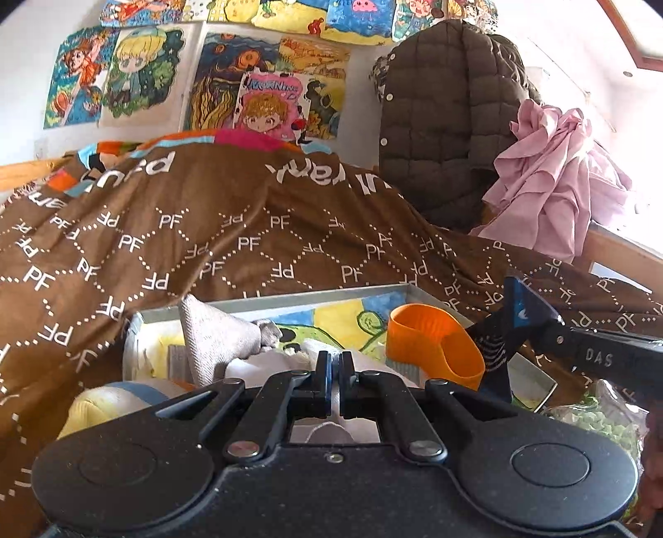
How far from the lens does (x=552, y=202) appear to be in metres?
0.45

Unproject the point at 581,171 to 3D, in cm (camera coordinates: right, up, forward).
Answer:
(48.1, 22.5, 43.3)

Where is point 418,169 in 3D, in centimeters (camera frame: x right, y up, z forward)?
(21.1, 29.7, 73.3)

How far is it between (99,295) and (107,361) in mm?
107

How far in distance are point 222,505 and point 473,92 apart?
85.6cm

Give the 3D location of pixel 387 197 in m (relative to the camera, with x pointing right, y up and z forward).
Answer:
(0.100, 0.172, 0.581)

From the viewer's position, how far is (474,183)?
0.64m

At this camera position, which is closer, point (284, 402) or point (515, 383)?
point (284, 402)

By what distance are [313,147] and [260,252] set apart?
1.141 ft

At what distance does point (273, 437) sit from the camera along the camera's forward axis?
0.211 ft

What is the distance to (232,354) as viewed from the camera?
168mm

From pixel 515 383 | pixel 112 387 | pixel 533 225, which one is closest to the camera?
pixel 112 387

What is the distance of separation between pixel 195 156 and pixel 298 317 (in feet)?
1.28

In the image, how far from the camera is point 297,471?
53 millimetres

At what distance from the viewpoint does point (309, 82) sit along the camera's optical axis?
88.9 cm

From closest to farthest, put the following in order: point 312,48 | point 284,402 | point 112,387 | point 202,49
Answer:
1. point 284,402
2. point 112,387
3. point 202,49
4. point 312,48

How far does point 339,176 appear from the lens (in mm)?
581

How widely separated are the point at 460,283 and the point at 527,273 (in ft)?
0.39

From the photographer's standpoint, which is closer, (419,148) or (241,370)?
(241,370)

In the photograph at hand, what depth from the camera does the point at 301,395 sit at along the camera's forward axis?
95 mm

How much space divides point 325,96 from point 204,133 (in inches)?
21.42

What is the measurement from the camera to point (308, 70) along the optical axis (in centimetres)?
86.9

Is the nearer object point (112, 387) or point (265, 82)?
point (112, 387)
